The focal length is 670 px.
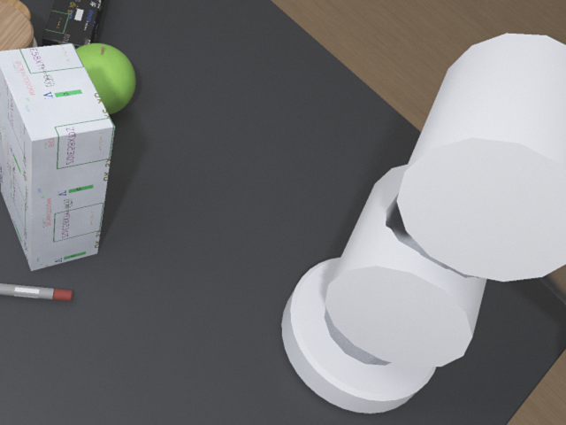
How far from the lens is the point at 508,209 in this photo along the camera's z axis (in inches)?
14.87

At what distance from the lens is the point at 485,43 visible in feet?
1.436

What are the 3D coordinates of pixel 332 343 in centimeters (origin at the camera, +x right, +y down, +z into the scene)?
(4.2, 11.1, 56.8)

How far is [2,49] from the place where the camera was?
0.560m

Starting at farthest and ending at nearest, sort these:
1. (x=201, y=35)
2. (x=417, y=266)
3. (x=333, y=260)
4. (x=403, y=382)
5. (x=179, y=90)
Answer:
(x=201, y=35) > (x=179, y=90) > (x=333, y=260) > (x=403, y=382) > (x=417, y=266)

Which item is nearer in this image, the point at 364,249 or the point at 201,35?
the point at 364,249

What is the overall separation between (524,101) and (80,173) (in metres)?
0.311

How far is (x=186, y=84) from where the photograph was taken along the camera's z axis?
76.1 centimetres

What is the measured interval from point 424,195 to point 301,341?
0.709 ft

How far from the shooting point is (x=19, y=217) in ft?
1.825

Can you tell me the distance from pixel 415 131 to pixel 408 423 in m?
0.379

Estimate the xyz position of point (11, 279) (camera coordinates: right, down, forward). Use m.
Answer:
(-0.226, 0.055, 0.558)

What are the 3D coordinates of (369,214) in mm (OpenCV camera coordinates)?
(66, 2, 511)

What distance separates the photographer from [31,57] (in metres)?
0.490

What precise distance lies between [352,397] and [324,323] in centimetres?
6.6

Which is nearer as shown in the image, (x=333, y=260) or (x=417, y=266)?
(x=417, y=266)

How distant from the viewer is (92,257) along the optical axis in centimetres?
59.2

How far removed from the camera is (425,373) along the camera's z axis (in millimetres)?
577

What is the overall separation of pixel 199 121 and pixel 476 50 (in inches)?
14.36

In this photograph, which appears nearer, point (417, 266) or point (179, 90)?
point (417, 266)

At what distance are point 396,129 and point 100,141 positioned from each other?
1.436ft

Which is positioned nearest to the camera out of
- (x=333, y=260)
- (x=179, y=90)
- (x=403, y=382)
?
(x=403, y=382)

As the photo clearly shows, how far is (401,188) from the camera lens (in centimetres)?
39.8
